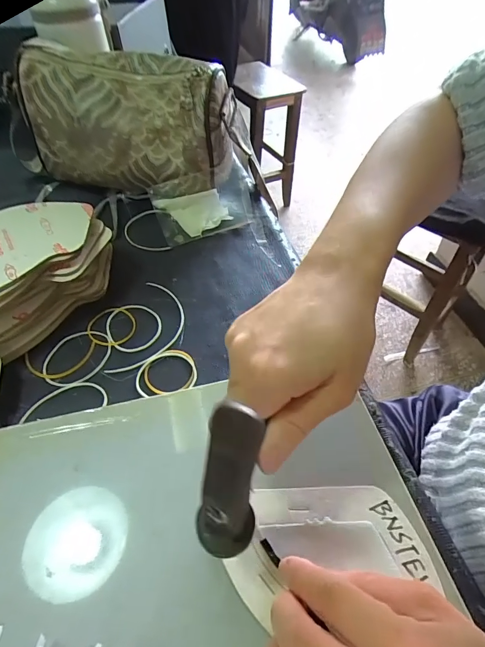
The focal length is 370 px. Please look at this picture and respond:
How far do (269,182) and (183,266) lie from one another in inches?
53.92

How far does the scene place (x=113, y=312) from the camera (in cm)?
36.6

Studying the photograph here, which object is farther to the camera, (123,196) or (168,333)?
(123,196)

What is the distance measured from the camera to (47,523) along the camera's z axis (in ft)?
0.765

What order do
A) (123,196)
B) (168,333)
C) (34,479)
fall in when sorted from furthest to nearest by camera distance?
(123,196), (168,333), (34,479)

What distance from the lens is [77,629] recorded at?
0.656 ft

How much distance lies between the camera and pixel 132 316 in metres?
0.367

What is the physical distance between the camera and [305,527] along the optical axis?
22.7 cm

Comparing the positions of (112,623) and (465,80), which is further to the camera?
(465,80)

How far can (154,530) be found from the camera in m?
0.233

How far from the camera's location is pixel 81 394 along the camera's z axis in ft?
1.024

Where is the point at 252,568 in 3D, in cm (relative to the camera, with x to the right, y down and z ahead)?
(0.6, 14.2, 21.8)

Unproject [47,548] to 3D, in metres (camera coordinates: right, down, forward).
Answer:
(-0.117, 0.136, 0.225)

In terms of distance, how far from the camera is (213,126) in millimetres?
400

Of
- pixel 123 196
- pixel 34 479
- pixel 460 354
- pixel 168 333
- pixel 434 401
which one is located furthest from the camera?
pixel 460 354

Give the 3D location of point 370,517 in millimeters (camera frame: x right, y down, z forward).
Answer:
(80, 120, 232)

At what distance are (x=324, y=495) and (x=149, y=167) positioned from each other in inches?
15.01

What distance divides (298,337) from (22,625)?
0.215 metres

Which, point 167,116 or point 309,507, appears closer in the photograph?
point 309,507

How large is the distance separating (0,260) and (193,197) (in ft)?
0.713

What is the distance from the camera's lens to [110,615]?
20.5cm

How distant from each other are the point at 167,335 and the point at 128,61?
12.22 inches

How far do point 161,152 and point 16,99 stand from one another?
6.82 inches
